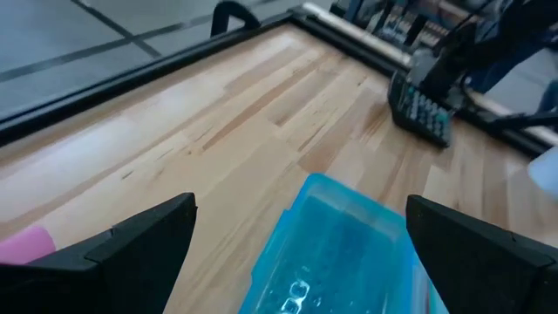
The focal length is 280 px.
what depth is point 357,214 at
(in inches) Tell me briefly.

Along the camera's viewing axis, point 357,214 is 13.5 inches out.

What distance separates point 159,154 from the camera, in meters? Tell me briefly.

The depth of point 159,154 is 0.334 meters.

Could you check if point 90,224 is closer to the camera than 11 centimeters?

no

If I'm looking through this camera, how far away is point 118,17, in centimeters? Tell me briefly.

Point 118,17 sits 217.5 centimeters from the camera.

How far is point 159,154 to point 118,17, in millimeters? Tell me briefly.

Between point 159,154 and point 118,17, the distance is 2420 millimeters.

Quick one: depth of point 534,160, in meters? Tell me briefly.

Point 534,160 lies at roughly 0.528 meters from the camera.

